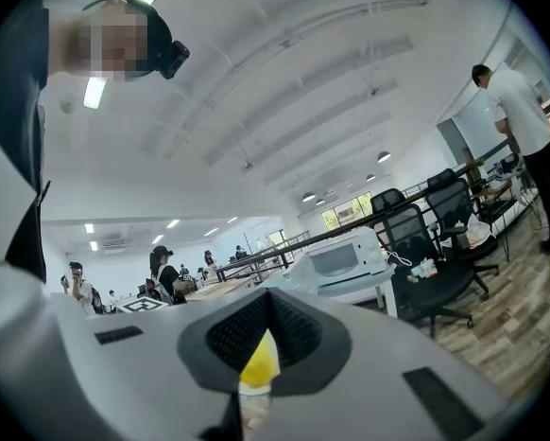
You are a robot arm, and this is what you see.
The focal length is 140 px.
> how far is the microwave at column 346, row 255 from the spot at pixel column 182, row 174 in real life
[meters]
3.29 metres.
> For this image, determine the depth of the spot at pixel column 363, row 247. [meters]
0.73 metres.
> Tell me how far into the scene the microwave at column 346, row 255 sits, measured from the camera. [meters]
0.83 metres.
> The spot at pixel column 249, row 108 or the spot at pixel column 170, row 104, farther from camera?
The spot at pixel column 249, row 108.
